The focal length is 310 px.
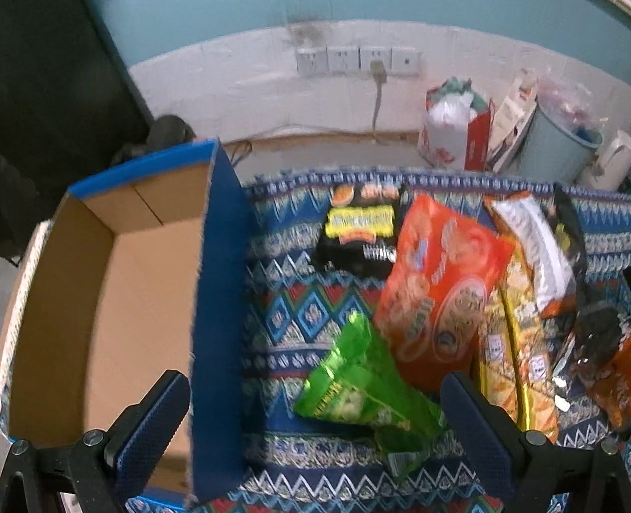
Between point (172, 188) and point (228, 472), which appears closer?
point (228, 472)

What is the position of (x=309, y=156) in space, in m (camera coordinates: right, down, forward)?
(-0.018, -0.319, 0.938)

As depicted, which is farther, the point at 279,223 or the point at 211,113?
the point at 211,113

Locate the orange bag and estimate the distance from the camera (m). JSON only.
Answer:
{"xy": [440, 292], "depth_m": 0.219}

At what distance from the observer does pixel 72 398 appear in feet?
0.79

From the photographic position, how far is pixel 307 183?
1.142 ft

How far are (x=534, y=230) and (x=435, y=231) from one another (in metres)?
0.16

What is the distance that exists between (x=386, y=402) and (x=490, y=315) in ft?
0.46

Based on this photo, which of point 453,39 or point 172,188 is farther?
point 453,39

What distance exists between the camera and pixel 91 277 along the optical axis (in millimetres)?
323

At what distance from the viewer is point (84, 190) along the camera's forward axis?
0.973ft

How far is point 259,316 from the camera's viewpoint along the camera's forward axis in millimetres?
291

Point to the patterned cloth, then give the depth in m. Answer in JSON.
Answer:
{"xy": [316, 512], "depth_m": 0.179}

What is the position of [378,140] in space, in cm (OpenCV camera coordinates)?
(20.1, -38.0, 93.2)

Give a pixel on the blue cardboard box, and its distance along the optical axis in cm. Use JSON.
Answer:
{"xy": [215, 296], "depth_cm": 22.1}

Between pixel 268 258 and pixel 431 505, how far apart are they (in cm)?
28.8

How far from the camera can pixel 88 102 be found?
0.55 m

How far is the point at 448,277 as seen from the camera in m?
0.22

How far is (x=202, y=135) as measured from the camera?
0.94 meters

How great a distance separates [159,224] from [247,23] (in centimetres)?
61.6

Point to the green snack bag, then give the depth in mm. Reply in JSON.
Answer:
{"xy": [366, 390], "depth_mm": 184}
